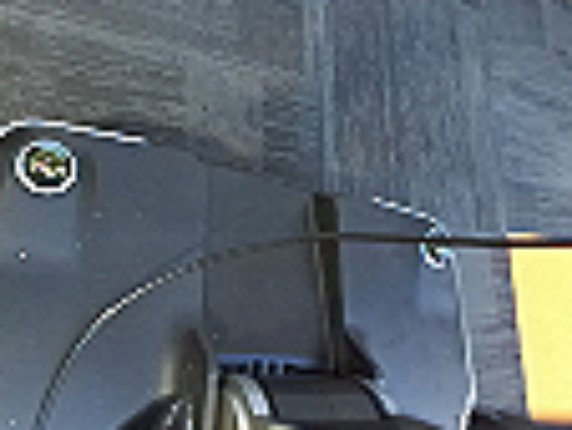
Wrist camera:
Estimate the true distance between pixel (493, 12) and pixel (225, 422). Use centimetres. The distance is about 169 cm.
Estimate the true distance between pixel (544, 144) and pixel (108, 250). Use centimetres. The distance is about 164 cm.
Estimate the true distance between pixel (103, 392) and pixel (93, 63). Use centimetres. The distance is about 60 cm.
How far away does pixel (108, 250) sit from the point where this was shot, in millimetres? 456 mm.
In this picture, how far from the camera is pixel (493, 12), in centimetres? The depth is 164 cm.
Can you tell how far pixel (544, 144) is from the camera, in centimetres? 166 cm.
